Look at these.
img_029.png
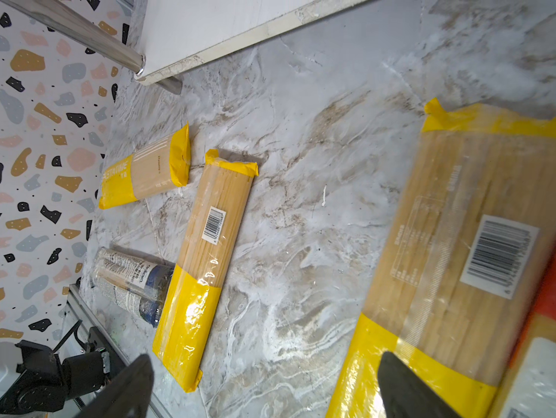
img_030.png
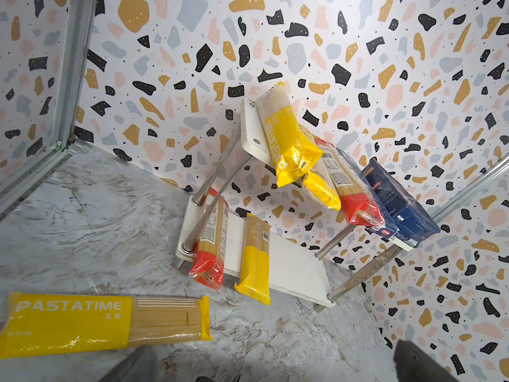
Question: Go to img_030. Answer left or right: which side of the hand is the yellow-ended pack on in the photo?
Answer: left

